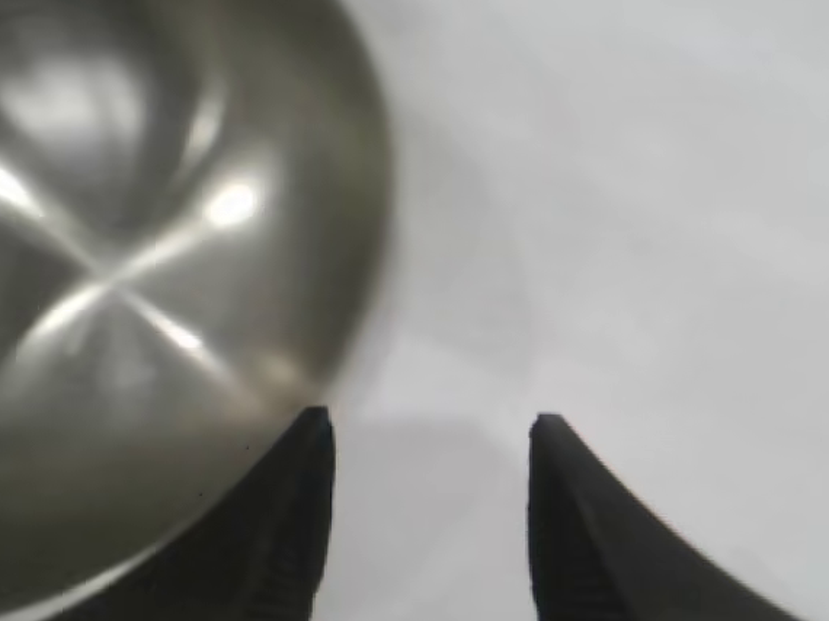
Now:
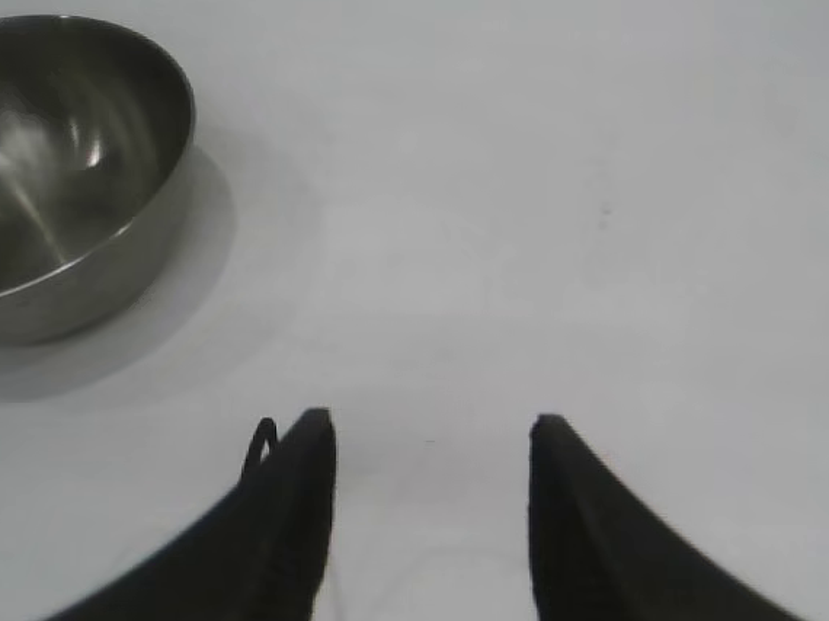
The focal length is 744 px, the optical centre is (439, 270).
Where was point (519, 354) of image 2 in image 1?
out of view
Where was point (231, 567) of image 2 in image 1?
on the gripper
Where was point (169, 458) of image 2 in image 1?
out of view
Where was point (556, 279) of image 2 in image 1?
hidden
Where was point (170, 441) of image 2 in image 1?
out of view
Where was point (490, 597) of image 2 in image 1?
out of view
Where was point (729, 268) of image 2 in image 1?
out of view
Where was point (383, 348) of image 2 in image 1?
out of view
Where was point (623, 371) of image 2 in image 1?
out of view
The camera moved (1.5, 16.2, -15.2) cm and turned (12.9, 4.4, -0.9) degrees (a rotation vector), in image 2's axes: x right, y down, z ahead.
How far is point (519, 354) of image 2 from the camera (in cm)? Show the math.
Same point in image 1: out of view, so can't triangulate
Estimated depth ≈ 36.1 cm
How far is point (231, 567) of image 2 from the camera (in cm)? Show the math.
Same point in image 1: it moves with the camera, so can't triangulate
Estimated depth ≈ 7.5 cm
